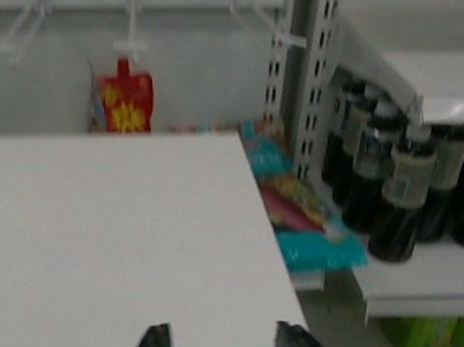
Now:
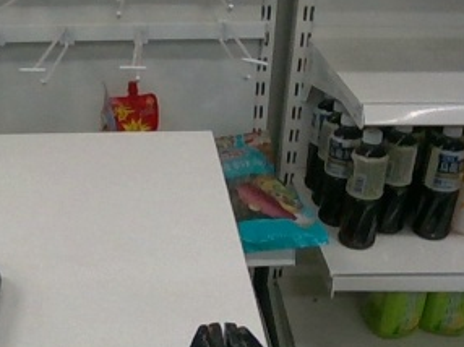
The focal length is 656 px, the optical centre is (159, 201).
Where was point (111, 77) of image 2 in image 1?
[98, 54]
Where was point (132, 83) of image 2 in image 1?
[122, 61]
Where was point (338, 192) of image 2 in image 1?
[370, 195]
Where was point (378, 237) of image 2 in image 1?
[416, 248]
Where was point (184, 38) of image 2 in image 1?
[185, 5]
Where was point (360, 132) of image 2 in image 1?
[404, 126]
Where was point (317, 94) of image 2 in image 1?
[342, 75]
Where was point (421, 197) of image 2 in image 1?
out of view
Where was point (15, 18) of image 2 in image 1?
out of view
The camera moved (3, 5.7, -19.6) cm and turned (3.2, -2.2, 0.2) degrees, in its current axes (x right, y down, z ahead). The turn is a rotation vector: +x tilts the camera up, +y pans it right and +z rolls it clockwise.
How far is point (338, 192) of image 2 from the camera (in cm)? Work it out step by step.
In image 1: (370, 195)
Lens distortion: small
Corrected for the turn = (370, 195) rotated by (-3.2, 2.2, -0.2) degrees = (398, 231)
Parallax in x = 398 - 338 = 60 px
Pixels from centre = 398 - 159 = 239 px
Depth = (focal length * move right - pixels from centre * move ahead) / parallax = (656 * 3 - 239 * (-19.6)) / 60 = (1968 - (-4684.4)) / 60 = 6652.4 / 60 = 110.9 cm
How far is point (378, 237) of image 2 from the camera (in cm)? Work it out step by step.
In image 1: (416, 248)
Lens distortion: small
Corrected for the turn = (416, 248) rotated by (-3.2, 2.2, -0.2) degrees = (447, 285)
Parallax in x = 447 - 378 = 69 px
Pixels from centre = 447 - 159 = 288 px
Depth = (focal length * move right - pixels from centre * move ahead) / parallax = (656 * 3 - 288 * (-19.6)) / 69 = (1968 - (-5644.8)) / 69 = 7612.8 / 69 = 110.3 cm
